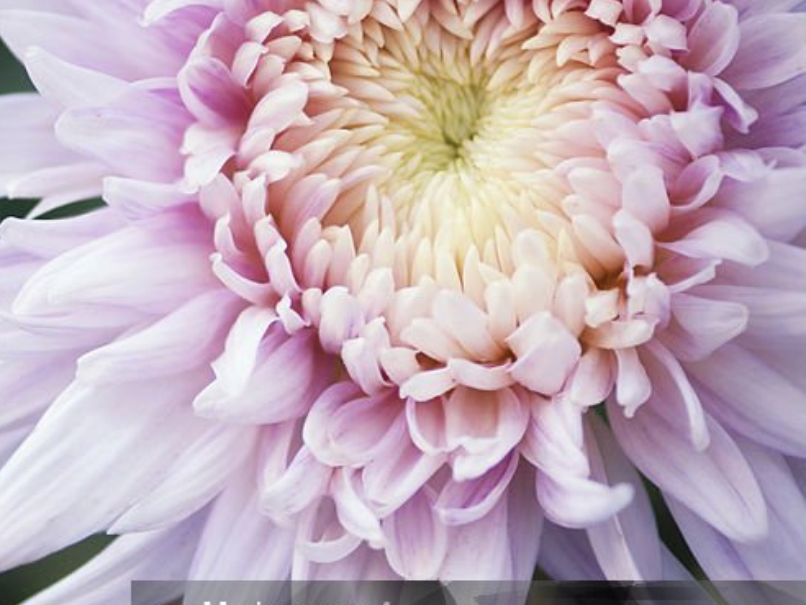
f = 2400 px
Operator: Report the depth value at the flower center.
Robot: 7 inches
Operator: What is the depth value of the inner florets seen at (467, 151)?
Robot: 7 inches
